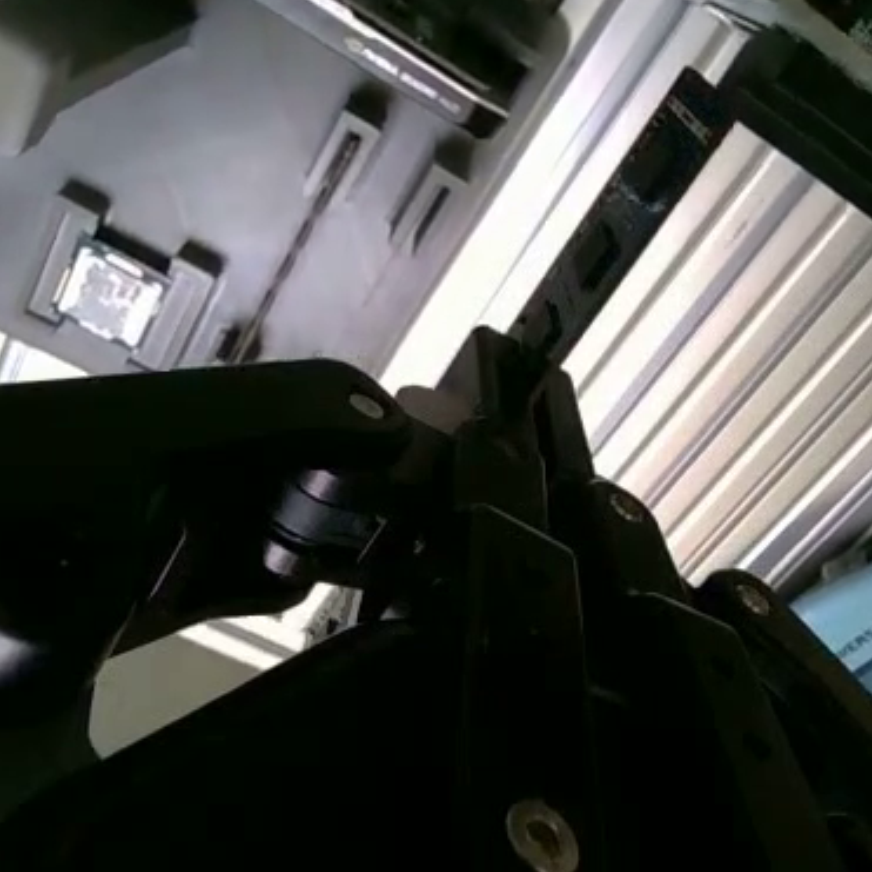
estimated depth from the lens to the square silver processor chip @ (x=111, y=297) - 36 cm
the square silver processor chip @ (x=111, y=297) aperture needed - 4 cm
